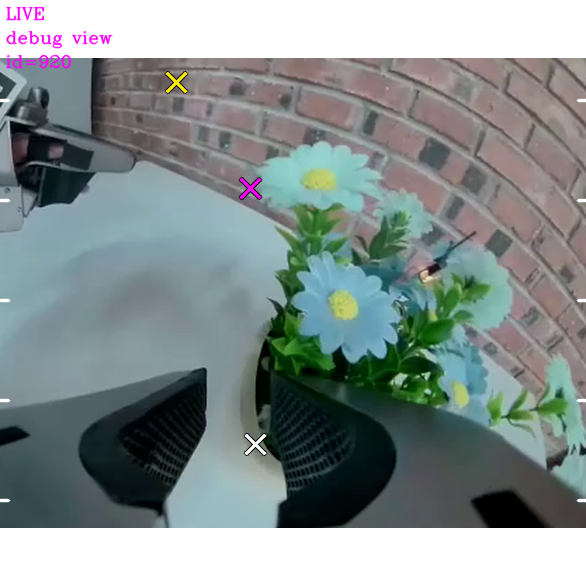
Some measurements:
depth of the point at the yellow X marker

I'd say 30.9 cm.

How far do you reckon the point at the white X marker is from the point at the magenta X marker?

I'd say 44.4 cm.

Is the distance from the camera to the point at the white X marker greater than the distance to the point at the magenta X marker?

nope

